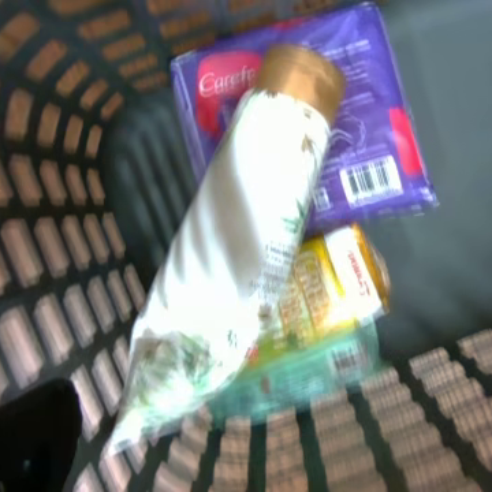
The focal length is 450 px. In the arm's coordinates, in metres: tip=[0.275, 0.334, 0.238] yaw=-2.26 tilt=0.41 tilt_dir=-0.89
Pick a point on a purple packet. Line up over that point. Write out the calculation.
Purple packet: pixel (373, 185)
Where the gripper would land: (280, 303)
Gap right in the picture ≈ 0.055 m
Gap up in the picture ≈ 0.062 m
Picture right, in the arm's axes = (cos(yaw), sin(yaw)) = (cos(-2.26), sin(-2.26)) = (-0.636, -0.772)
Picture up, in the arm's axes = (-sin(yaw), cos(yaw)) = (0.772, -0.636)
Move = gap right * picture right + gap up * picture up = 0.055 * (-0.636, -0.772) + 0.062 * (0.772, -0.636) = (0.013, -0.082) m
New position = tip + move = (0.275, 0.334) + (0.013, -0.082) = (0.288, 0.252) m
Distance to move = sqrt(0.013^2 + (-0.082)^2) = 0.083 m
Already lined up (within 0.02 m)? 0.083 >= 0.02, so no
